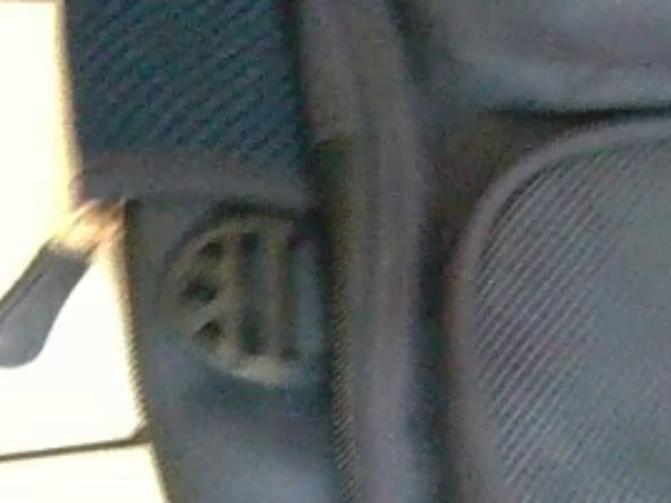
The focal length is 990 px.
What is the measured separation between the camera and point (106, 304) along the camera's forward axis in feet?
0.702

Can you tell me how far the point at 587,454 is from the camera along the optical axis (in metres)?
0.169

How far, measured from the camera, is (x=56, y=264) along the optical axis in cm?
21.0

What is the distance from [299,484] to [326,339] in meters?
0.026

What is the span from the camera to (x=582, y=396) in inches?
6.74

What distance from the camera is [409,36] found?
190mm

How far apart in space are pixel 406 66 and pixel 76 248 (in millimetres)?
77

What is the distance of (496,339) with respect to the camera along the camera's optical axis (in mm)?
170

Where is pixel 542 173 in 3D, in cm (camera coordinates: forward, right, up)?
(18.1, 3.8, 1.4)

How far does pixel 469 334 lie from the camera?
169 mm

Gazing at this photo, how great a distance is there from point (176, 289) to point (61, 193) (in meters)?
0.054

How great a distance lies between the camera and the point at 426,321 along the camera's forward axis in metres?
0.171

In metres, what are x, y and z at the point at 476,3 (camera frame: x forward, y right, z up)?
(0.192, 0.028, 0.048)

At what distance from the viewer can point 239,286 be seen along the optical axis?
0.176 meters

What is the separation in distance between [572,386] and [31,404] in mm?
108

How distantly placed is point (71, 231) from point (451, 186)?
0.079 metres

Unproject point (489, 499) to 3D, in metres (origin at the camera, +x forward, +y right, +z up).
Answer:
(0.163, 0.026, -0.042)
